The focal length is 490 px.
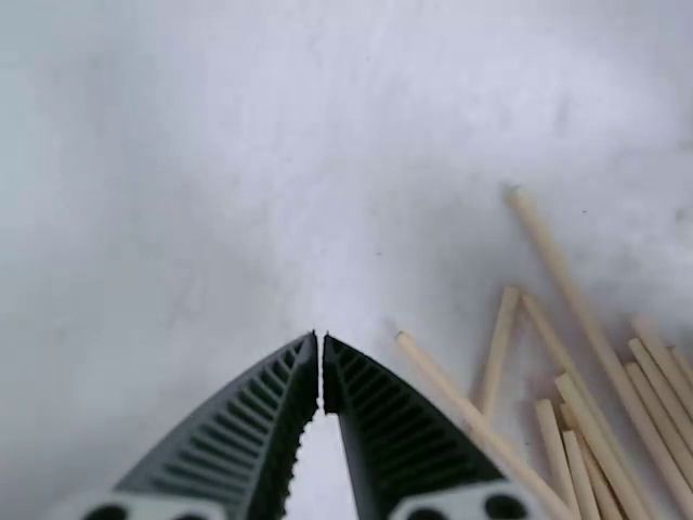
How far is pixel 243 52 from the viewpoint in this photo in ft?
0.55

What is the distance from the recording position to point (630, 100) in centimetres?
16.2

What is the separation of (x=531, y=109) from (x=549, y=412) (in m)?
0.10

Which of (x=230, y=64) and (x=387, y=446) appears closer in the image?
(x=387, y=446)

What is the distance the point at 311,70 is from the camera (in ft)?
0.55

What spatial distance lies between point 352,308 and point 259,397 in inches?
2.42

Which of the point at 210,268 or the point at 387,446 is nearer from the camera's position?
the point at 387,446

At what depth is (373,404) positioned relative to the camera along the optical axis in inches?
3.92

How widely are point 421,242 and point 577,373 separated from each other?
0.06 m

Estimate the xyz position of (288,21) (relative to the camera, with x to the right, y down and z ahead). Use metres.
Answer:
(-0.016, -0.079, 0.168)

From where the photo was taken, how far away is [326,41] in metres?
0.17

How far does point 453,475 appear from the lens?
0.265 feet

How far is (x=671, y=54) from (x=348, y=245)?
125mm

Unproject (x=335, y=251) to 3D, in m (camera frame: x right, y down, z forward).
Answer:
(0.000, -0.001, 0.160)

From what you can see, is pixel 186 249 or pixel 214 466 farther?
pixel 186 249

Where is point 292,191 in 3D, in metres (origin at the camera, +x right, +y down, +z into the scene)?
(-0.014, -0.021, 0.163)

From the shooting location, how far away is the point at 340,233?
161 mm

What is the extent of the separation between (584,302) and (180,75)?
5.96 inches

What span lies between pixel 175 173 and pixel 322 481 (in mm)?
109

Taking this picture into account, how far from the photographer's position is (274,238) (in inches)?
6.34

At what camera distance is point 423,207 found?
16.1 cm
